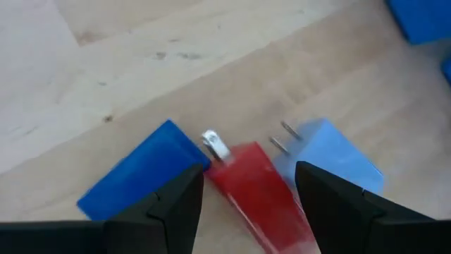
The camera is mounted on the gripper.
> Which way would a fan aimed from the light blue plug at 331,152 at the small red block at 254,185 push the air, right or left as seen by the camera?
Left
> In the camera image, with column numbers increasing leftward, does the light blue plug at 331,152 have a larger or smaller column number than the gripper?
Smaller
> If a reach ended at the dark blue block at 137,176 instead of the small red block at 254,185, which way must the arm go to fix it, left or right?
Right
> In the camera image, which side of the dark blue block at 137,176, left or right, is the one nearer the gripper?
Right
